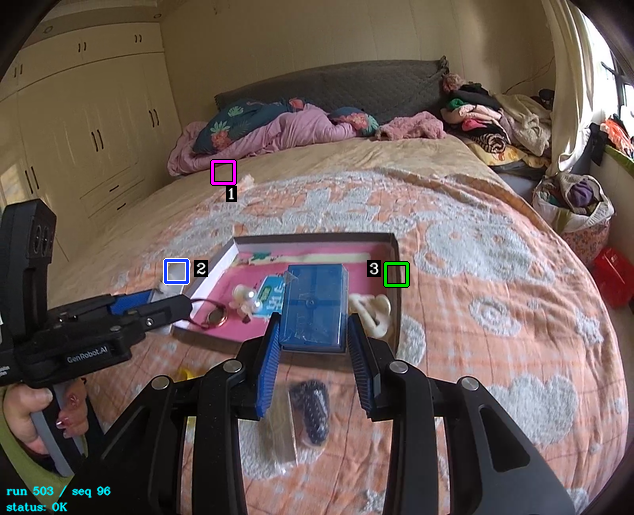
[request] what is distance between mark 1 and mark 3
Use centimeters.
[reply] 124.9
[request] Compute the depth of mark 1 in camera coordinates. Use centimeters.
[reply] 125.9
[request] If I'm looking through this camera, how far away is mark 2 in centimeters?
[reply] 17.8
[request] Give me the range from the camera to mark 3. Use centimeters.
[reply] 31.7
